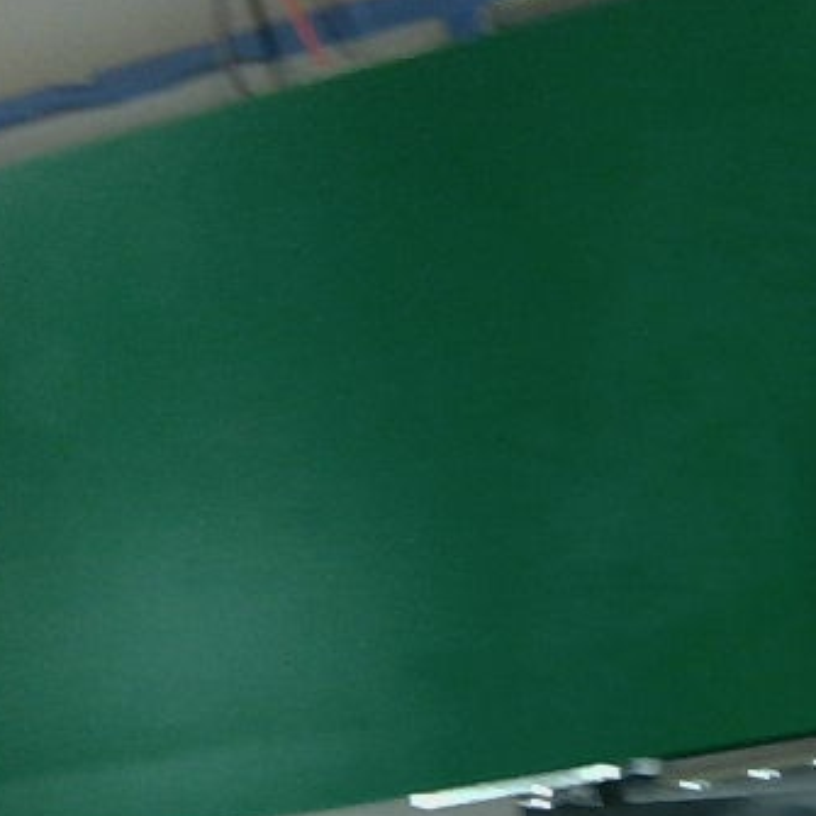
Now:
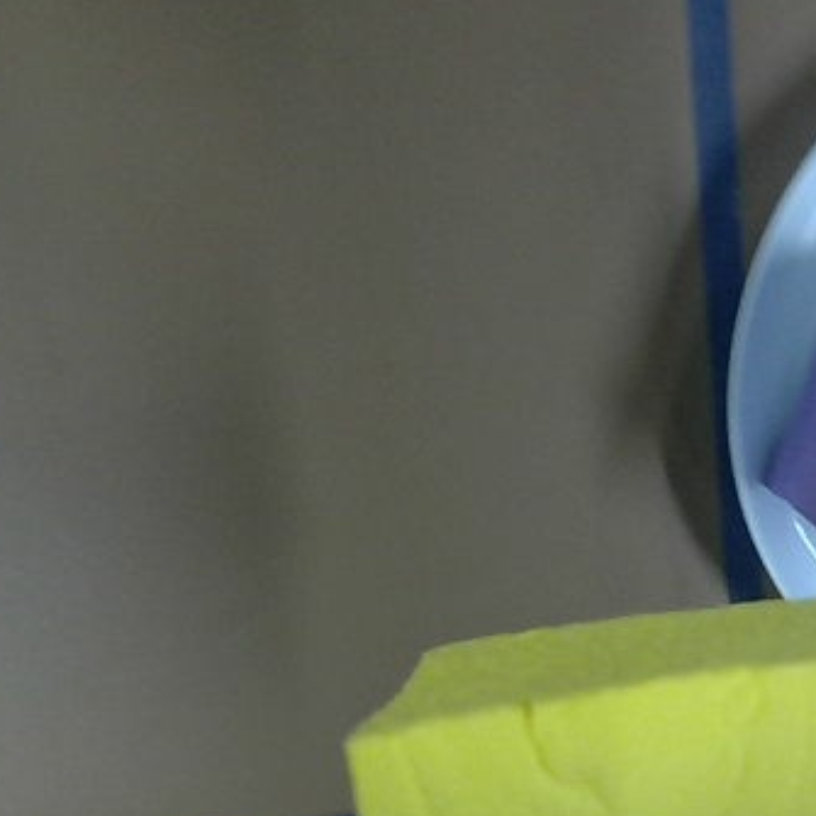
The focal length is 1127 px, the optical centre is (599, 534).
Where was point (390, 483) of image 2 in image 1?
out of view
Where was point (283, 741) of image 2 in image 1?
out of view
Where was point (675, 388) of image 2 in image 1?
out of view
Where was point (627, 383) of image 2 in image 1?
out of view
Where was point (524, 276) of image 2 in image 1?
out of view
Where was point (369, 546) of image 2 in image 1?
out of view
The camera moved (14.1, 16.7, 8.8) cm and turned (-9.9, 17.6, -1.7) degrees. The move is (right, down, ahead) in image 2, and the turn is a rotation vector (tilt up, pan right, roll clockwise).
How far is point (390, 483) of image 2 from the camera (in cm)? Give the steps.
In image 1: out of view, so can't triangulate
Estimated depth ≈ 28.4 cm
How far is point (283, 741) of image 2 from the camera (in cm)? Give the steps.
In image 1: out of view, so can't triangulate
Estimated depth ≈ 29.7 cm
